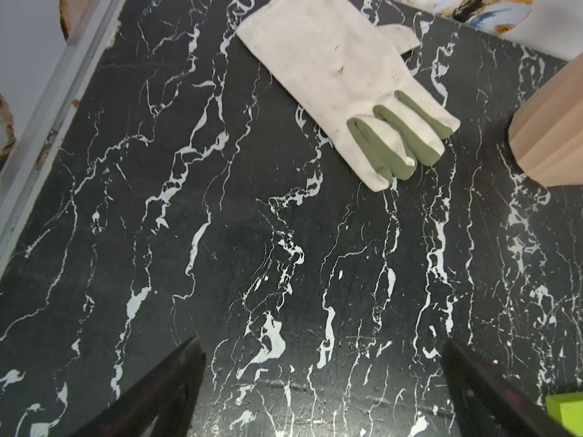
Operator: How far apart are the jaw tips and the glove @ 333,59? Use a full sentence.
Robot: The distance separating the glove @ 333,59 from the fingertips is 29.5 cm.
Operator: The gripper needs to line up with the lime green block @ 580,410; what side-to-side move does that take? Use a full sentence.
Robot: The arm's lateral step to align the jaws with the lime green block @ 580,410 is 25.0 cm to the right.
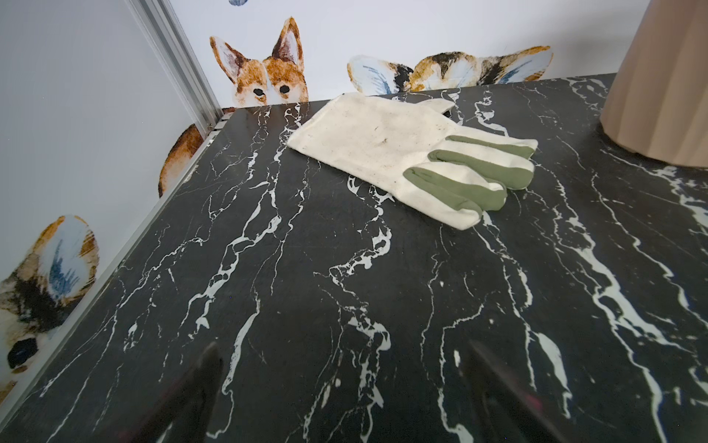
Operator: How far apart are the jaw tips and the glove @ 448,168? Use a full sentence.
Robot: The distance separating the glove @ 448,168 from the fingertips is 20.1 cm.
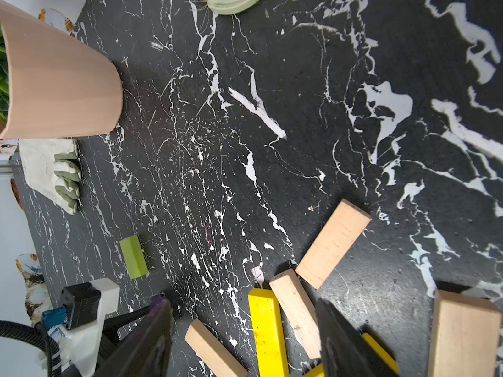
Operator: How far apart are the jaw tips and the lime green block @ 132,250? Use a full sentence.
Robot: The distance separating the lime green block @ 132,250 from the fingertips is 29.2 cm.
